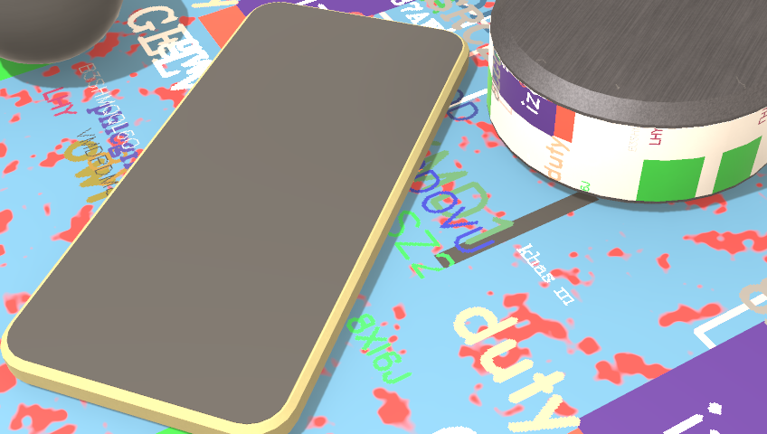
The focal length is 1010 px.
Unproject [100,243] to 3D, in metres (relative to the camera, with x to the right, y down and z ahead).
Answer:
(-0.072, 0.007, 0.258)

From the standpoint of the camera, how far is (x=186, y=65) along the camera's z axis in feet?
1.061

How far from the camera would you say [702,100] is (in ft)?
0.808

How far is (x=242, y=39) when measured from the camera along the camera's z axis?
318 millimetres

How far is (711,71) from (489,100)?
0.063m

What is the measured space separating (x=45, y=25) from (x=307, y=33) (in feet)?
0.258

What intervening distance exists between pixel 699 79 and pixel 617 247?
4.7 centimetres

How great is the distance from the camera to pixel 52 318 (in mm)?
241

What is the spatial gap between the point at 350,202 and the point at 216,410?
0.228 ft

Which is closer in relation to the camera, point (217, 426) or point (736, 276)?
point (217, 426)

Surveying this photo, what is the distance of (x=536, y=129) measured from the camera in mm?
266

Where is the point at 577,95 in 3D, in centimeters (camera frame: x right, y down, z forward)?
(4.9, -3.0, 25.2)

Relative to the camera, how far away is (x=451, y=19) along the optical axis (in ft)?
1.100

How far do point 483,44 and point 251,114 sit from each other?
0.082 m

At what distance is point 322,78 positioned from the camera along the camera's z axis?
30.2cm

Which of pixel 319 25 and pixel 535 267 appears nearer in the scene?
pixel 535 267

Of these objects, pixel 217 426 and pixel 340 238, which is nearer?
pixel 217 426

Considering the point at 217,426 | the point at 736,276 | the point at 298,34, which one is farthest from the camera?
the point at 298,34

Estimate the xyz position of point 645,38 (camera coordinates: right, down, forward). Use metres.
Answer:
(0.069, -0.047, 0.265)

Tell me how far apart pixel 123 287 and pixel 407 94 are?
3.98 inches

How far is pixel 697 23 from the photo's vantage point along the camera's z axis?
0.269 m

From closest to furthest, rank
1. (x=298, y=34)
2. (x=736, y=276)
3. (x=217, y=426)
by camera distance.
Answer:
(x=217, y=426) → (x=736, y=276) → (x=298, y=34)

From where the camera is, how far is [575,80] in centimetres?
25.4
